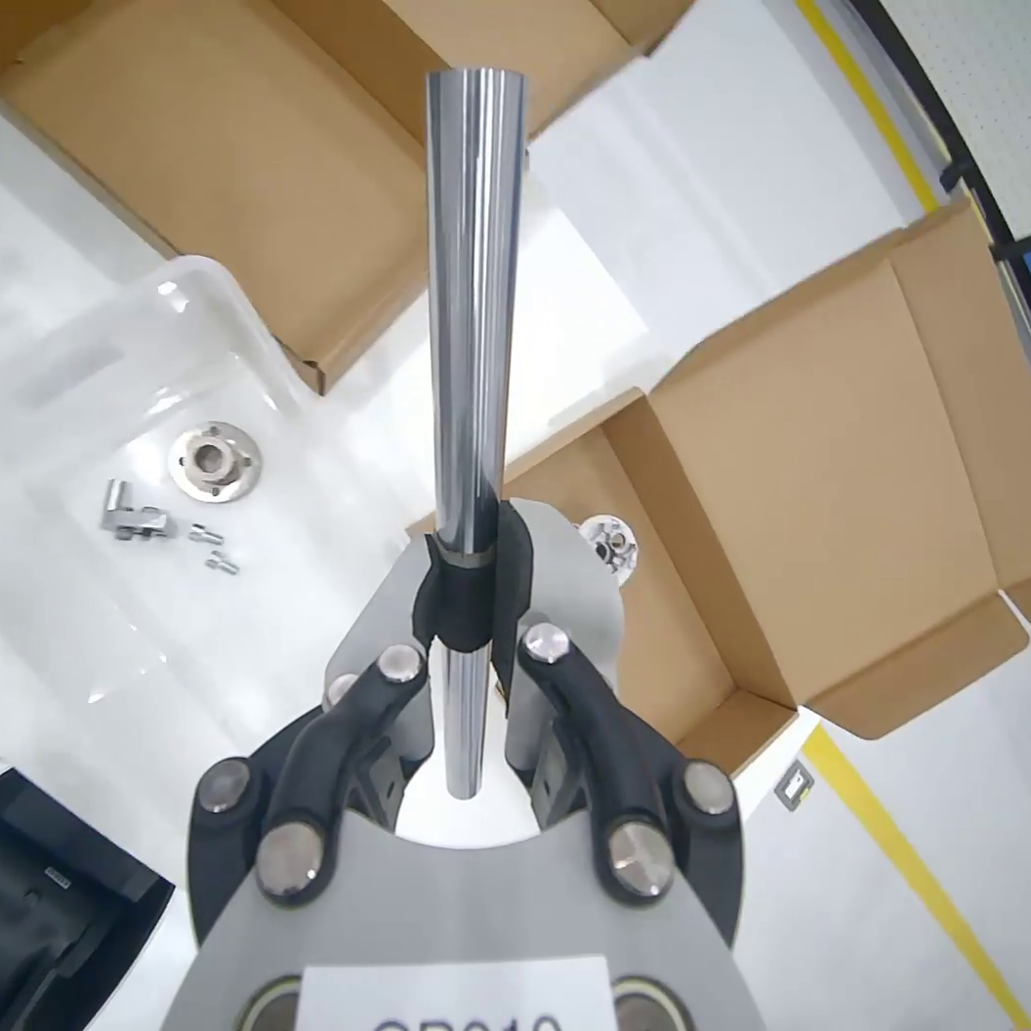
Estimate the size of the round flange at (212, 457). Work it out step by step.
True span ≈ 5.6 cm
Edges: (200, 425), (229, 500)
Span in pixels = √((229 - 200)² + (500 - 425)²) = 80 px
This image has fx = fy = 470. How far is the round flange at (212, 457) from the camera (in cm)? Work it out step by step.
Distance from the camera = focal length × true span / span in pixels = 470 × 5.6 / 80 = 32.9 cm
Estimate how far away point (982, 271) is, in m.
0.300
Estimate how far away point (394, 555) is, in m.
0.367
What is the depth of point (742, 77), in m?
1.238
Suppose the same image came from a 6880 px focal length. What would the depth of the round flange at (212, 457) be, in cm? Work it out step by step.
Distance from the camera = focal length × true span / span in pixels = 6880 × 5.6 / 80 = 481.6 cm
